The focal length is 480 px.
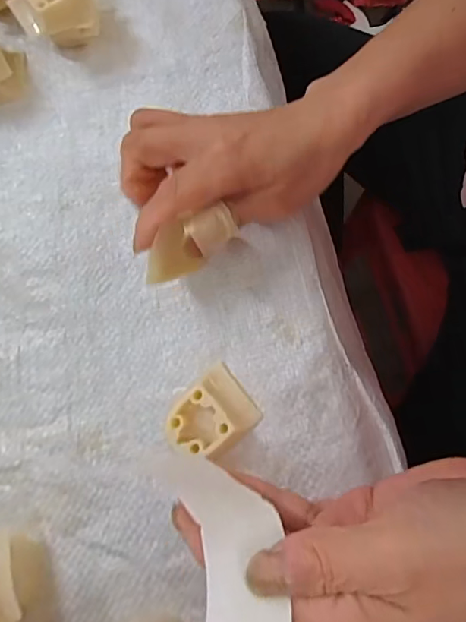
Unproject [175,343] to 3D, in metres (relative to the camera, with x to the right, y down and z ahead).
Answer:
(-0.027, 0.013, 0.299)

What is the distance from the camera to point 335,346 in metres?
0.283

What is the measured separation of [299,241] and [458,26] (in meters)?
0.163

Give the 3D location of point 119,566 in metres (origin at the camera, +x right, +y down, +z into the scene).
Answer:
(-0.048, 0.117, 0.291)

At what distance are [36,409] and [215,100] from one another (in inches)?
8.26

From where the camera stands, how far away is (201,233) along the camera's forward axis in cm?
25.4

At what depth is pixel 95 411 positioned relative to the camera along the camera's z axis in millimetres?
304

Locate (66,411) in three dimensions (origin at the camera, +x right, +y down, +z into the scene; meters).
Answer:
(-0.084, 0.046, 0.307)

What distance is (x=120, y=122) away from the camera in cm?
32.4

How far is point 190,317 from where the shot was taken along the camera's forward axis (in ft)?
0.977

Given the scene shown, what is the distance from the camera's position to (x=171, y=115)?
264 mm

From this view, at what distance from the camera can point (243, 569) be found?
205 mm

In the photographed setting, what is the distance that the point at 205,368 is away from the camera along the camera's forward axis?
29.2 cm

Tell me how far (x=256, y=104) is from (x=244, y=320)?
0.470ft

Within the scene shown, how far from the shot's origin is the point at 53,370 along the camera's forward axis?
1.023 ft
